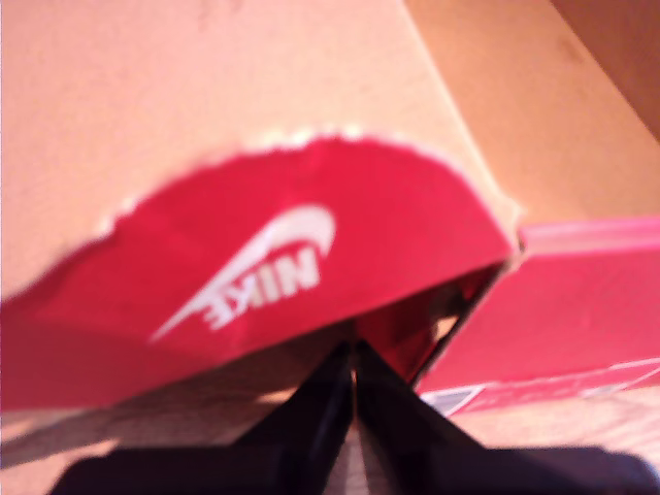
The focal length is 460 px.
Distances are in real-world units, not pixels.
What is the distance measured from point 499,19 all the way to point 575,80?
0.07 meters

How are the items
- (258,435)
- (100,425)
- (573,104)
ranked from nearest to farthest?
(258,435) → (100,425) → (573,104)

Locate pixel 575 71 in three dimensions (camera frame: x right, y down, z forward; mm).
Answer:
(143, -114, 286)

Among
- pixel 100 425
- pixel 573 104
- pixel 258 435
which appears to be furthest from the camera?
pixel 573 104

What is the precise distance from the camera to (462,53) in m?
0.28

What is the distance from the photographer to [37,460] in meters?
0.14

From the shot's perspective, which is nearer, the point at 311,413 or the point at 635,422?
the point at 311,413

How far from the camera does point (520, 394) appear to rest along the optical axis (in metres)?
0.16

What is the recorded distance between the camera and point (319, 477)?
0.267 feet

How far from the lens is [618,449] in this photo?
172 mm

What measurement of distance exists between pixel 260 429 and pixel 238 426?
0.267ft

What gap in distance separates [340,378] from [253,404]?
0.231ft

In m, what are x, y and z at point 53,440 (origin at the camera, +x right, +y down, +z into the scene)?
(-0.091, 0.058, 0.148)

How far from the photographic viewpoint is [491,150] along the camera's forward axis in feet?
0.78

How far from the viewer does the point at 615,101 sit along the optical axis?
0.27 meters

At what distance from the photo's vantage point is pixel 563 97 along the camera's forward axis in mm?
270

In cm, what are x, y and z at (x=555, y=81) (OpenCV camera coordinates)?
(12.6, -10.4, 27.8)

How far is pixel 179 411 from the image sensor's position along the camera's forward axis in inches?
6.25

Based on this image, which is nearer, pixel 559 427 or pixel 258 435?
pixel 258 435

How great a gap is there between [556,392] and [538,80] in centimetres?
19.3

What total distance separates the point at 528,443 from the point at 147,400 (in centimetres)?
13.4

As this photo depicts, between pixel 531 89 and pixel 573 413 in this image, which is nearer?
pixel 573 413
